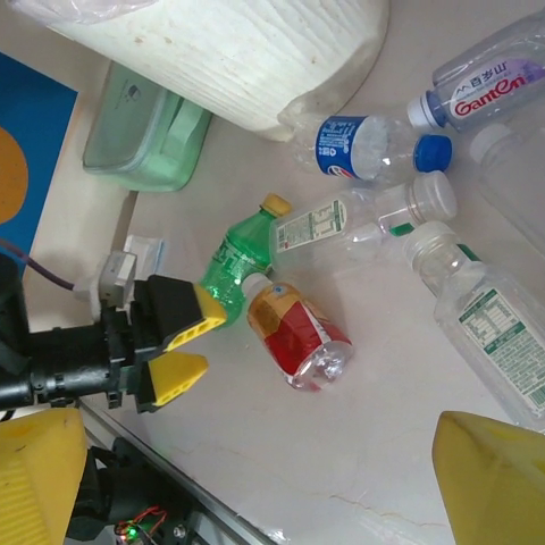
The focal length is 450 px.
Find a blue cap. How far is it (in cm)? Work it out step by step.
Position in the image: (433, 148)
Endpoints: (414, 153), (452, 153)
Size in pixels = 452 − 414 = 38 px
Real size ≈ 3.1 cm
Depth = focal length × real size / size in pixels = 450 × 3.1 / 38 = 36.7 cm
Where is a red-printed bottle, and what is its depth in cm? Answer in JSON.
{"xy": [309, 349], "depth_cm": 36.5}
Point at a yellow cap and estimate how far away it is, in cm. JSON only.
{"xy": [276, 204], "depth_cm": 46.1}
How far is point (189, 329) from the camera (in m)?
0.343
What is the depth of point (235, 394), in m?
0.492
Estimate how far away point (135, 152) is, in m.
0.619
